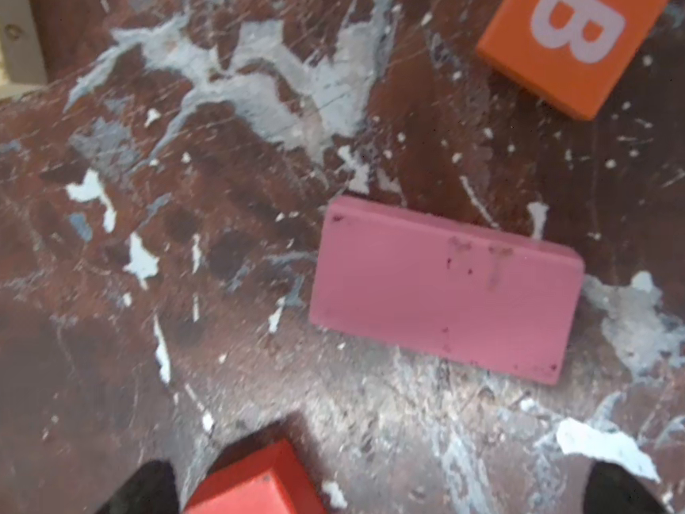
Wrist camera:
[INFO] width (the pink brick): 3cm
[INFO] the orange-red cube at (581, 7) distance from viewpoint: 11cm
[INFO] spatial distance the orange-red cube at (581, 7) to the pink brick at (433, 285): 7cm
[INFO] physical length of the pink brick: 6cm
